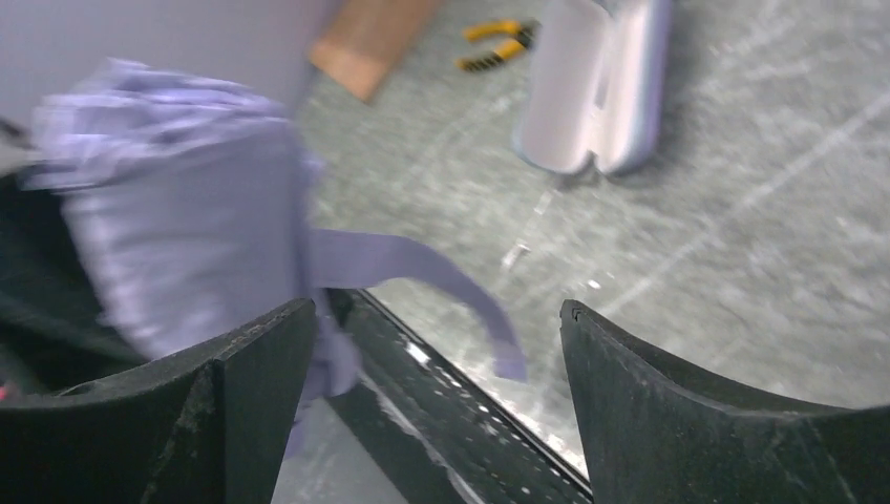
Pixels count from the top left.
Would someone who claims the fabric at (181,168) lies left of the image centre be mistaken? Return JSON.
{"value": "no"}
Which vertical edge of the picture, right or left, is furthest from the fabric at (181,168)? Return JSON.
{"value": "right"}
